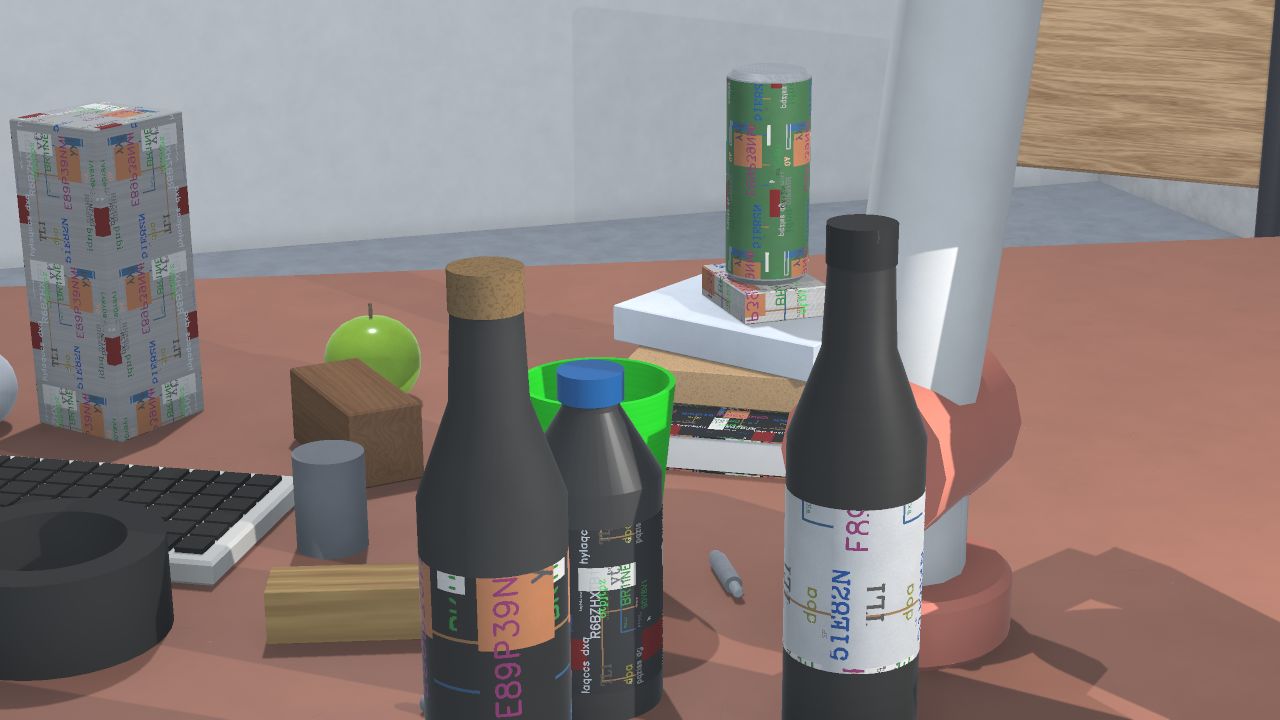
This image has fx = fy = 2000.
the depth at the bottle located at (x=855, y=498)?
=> 0.83 metres
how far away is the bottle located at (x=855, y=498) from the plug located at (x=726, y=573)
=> 0.22 metres
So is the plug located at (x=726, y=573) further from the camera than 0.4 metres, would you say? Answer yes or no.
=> yes
